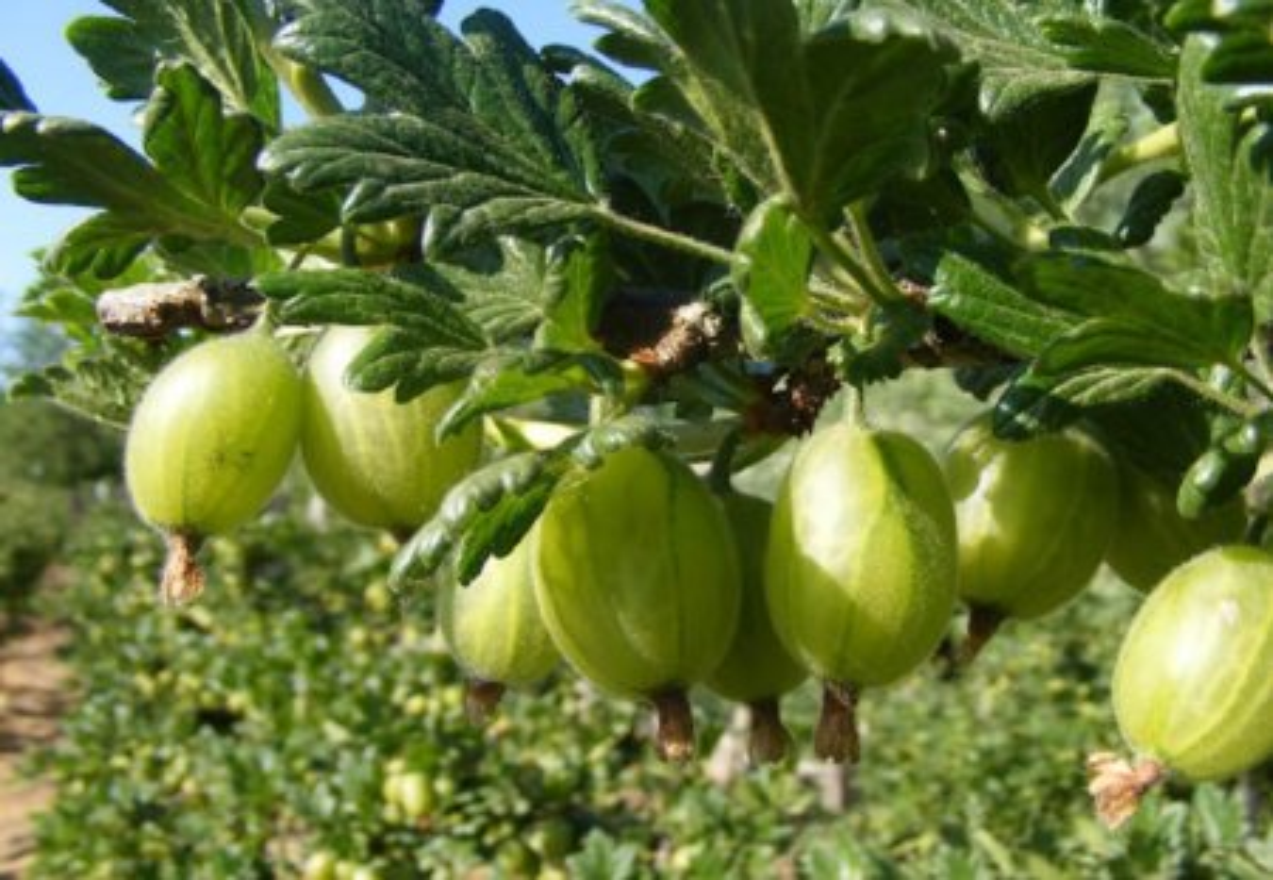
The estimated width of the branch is 5 millimetres.
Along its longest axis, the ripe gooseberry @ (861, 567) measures 29 millimetres.
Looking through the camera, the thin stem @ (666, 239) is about 197 millimetres away.
